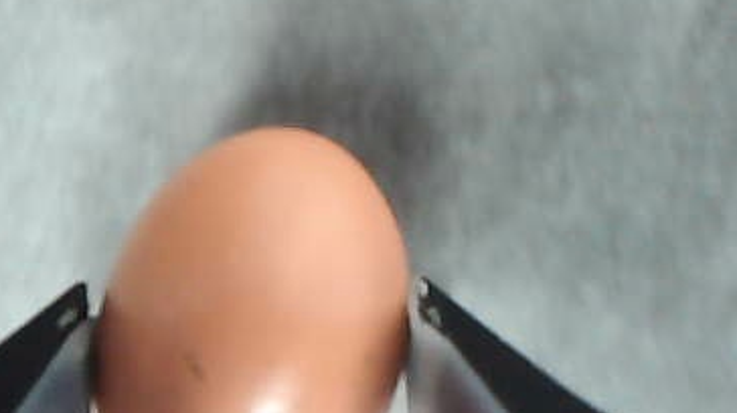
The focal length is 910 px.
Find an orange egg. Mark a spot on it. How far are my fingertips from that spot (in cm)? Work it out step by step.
Where the fingertips would meet: pixel (250, 306), depth ≈ 13.4 cm
Orange egg: pixel (250, 331), depth ≈ 10.8 cm
Forward = object depth − fingertip depth = 10.8 − 13.4 = -2.6 cm
Right of the fingertips ≈ 0.0 cm
Down from the fingertips ≈ -0.2 cm
Total distance = √(forward² + right² + down²) = √((-2.6)² + 0.0² + (-0.2)²) = 2.6 cm
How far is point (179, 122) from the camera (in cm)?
15.4
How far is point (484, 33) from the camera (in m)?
0.15
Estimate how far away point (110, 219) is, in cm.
15.7
